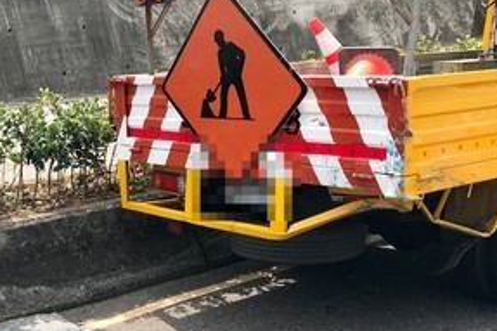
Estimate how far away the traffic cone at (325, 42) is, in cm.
556.2
